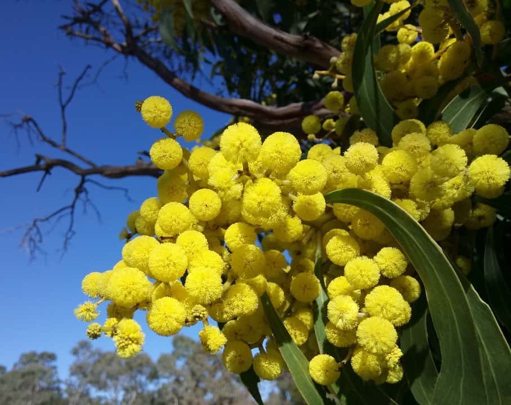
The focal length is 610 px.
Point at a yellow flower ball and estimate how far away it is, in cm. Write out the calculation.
Position in the image: (388, 305)
Opposite edges: (368, 293), (409, 317)
Size in pixels = sqrt((409 - 368)^2 + (317 - 293)^2) = 48 px
Real size ≈ 1.0 cm
Distance from the camera = focal length * real size / size in pixels = 610 * 1.0 / 48 = 12.7 cm
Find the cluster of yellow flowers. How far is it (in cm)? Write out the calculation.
Position in the image: (281, 238)
Opposite edges: (85, 288), (503, 184)
Size in pixels = sqrt((503 - 85)^2 + (288 - 184)^2) = 431 px
Real size ≈ 9.6 cm
Distance from the camera = focal length * real size / size in pixels = 610 * 9.6 / 431 = 13.6 cm
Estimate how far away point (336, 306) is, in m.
0.129
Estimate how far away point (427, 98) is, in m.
0.174
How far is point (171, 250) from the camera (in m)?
0.122
